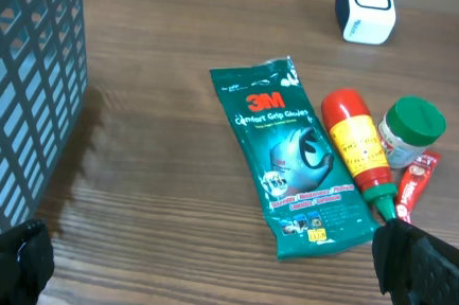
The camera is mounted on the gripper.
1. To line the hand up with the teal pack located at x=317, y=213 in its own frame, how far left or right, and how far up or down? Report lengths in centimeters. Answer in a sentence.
You'd move 11 centimetres to the right and 20 centimetres down.
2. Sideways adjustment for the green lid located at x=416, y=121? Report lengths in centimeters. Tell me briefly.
Should be 24 centimetres to the right.
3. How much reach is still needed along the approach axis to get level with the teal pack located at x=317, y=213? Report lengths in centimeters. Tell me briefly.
23 centimetres from the fingertips.
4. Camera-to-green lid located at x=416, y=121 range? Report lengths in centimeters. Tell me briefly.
Looks like 42 centimetres.
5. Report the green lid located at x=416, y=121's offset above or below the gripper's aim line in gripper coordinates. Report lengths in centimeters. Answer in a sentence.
The gripper's vertical error to the green lid located at x=416, y=121, expressed in its own frame, is 12 centimetres down.
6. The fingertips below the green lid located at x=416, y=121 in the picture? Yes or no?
Yes.
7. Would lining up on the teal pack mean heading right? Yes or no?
yes
